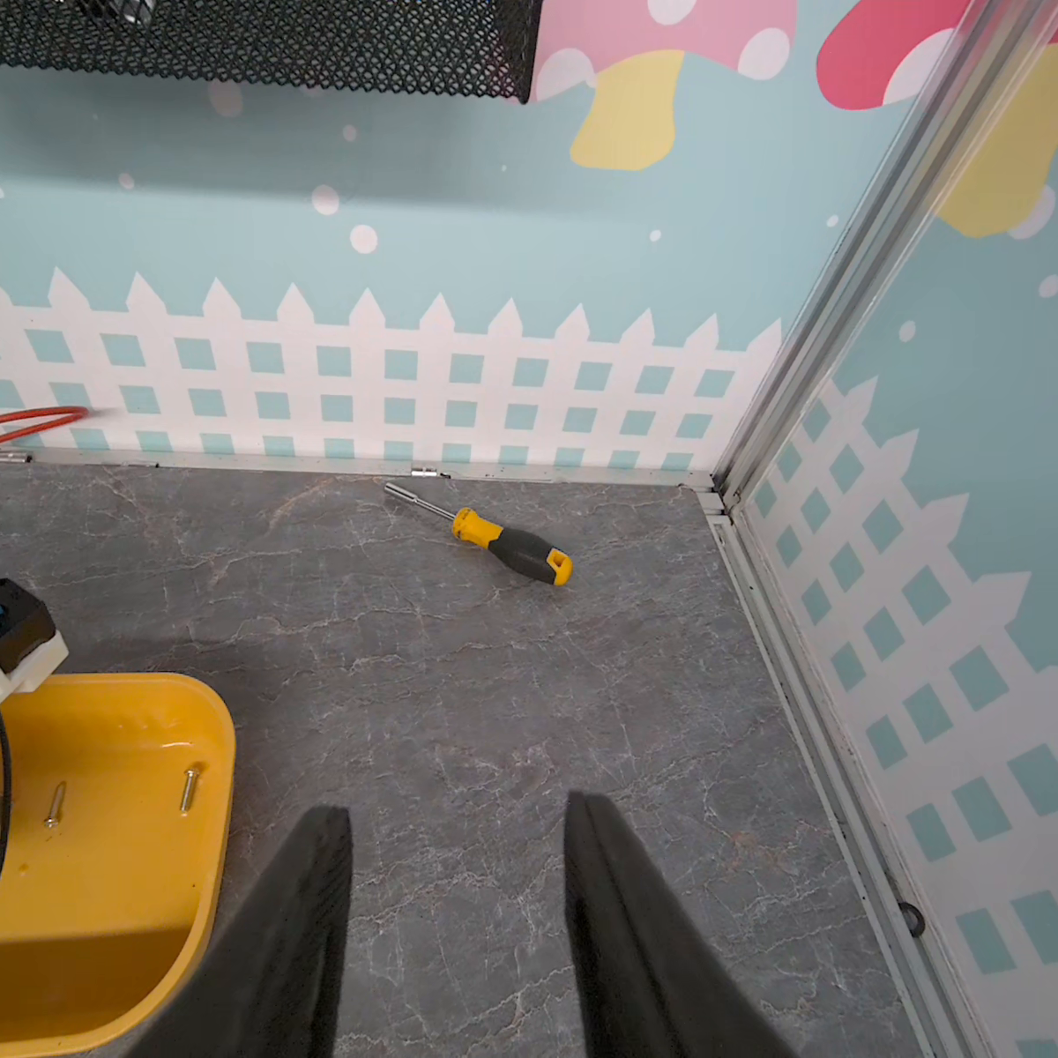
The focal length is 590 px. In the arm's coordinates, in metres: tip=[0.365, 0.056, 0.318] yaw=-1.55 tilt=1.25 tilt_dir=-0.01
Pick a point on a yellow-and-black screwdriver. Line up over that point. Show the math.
Yellow-and-black screwdriver: pixel (520, 548)
Going straight down, the gripper lands at: (406, 1052)
Gap right in the image ≈ 0.074 m
Gap up in the image ≈ 0.308 m
Image right, in the arm's axes = (cos(yaw), sin(yaw)) = (cos(-1.55), sin(-1.55)) = (0.021, -1.000)
Image up, in the arm's axes = (-sin(yaw), cos(yaw)) = (1.000, 0.021)
Move = gap right × image right + gap up × image up = 0.074 × (0.021, -1.000) + 0.308 × (1.000, 0.021) = (0.310, -0.068) m
New position = tip + move = (0.365, 0.056) + (0.310, -0.068) = (0.675, -0.012) m
Distance to move = √(0.310² + (-0.068)²) = 0.317 m
Lined up already (within 0.02 m)? 0.317 ≥ 0.02, so no
